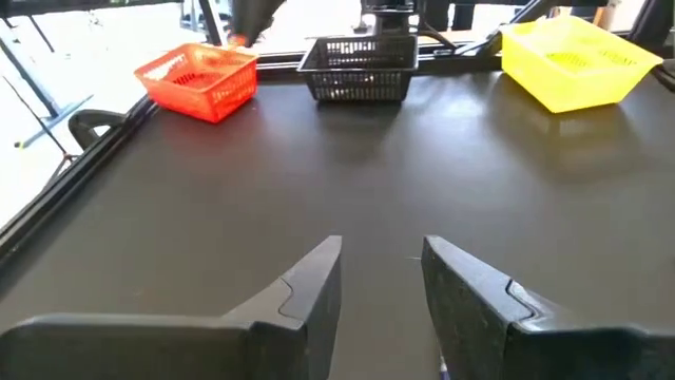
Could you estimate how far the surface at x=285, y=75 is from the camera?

I'd say 55.2 centimeters.

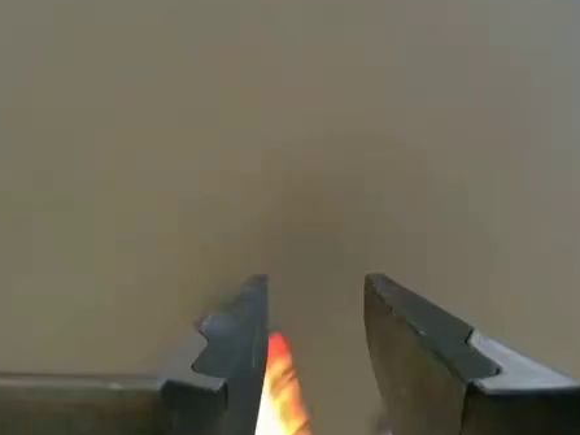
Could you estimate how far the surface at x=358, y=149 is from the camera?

I'd say 18.0 centimeters.

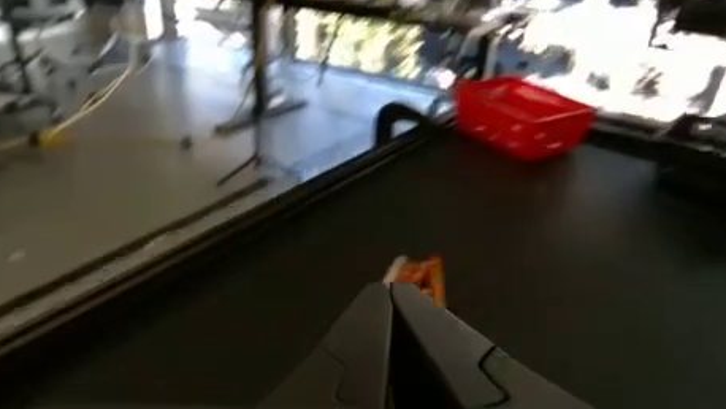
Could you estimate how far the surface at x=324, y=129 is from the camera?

I'd say 307.2 centimeters.

